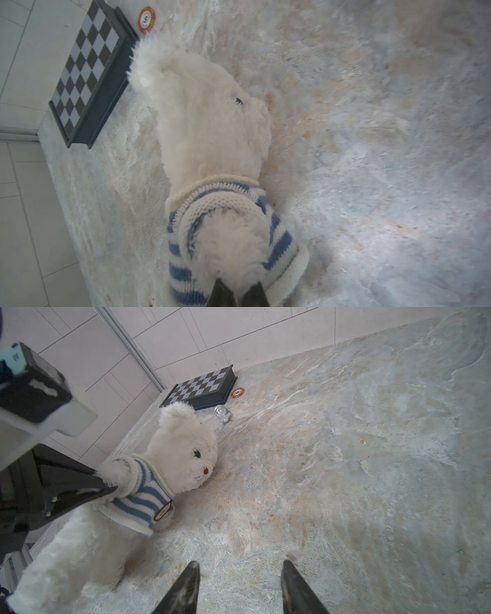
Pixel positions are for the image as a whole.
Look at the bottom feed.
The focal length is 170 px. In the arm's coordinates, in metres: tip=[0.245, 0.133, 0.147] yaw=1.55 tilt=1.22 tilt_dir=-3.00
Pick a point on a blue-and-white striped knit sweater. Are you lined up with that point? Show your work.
Blue-and-white striped knit sweater: pixel (143, 498)
Going straight down, the gripper lands at: (286, 601)
Error right in the image ≈ -0.156 m
Error up in the image ≈ 0.111 m
Image right, in the arm's axes = (cos(yaw), sin(yaw)) = (cos(1.55), sin(1.55)) = (0.021, 1.000)
Image up, in the arm's axes = (-sin(yaw), cos(yaw)) = (-1.000, 0.021)
Move = error right × image right + error up × image up = -0.156 × (0.021, 1.000) + 0.111 × (-1.000, 0.021) = (-0.114, -0.154) m
New position = tip + move = (0.245, 0.133) + (-0.114, -0.154) = (0.131, -0.021) m
Length of the move = √((-0.114)² + (-0.154)²) = 0.192 m
Lined up (within 0.02 m)? 0.192 ≥ 0.02, so no
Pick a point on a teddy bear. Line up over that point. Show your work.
Teddy bear: pixel (183, 450)
Going straight down, the gripper lands at: (286, 601)
Error right in the image ≈ -0.109 m
Error up in the image ≈ 0.184 m
Image right, in the arm's axes = (cos(yaw), sin(yaw)) = (cos(1.55), sin(1.55)) = (0.021, 1.000)
Image up, in the arm's axes = (-sin(yaw), cos(yaw)) = (-1.000, 0.021)
Move = error right × image right + error up × image up = -0.109 × (0.021, 1.000) + 0.184 × (-1.000, 0.021) = (-0.186, -0.105) m
New position = tip + move = (0.245, 0.133) + (-0.186, -0.105) = (0.059, 0.028) m
Length of the move = √((-0.186)² + (-0.105)²) = 0.214 m
Lined up before moving (within 0.02 m)? 0.214 ≥ 0.02, so no
